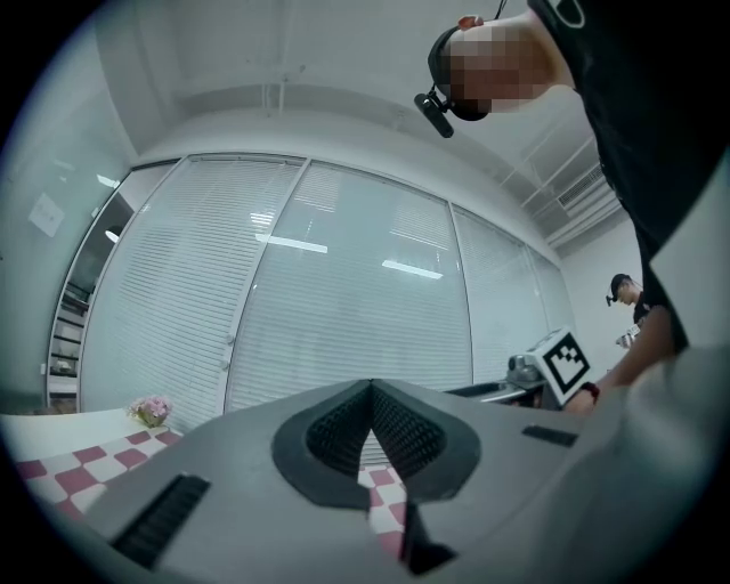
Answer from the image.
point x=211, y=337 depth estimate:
52.6 centimeters
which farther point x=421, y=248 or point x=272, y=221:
point x=421, y=248
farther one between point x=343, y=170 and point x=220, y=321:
point x=343, y=170
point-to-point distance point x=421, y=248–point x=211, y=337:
109.7 centimeters
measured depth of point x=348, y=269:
77.8 centimeters
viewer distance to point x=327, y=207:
88.2 centimeters
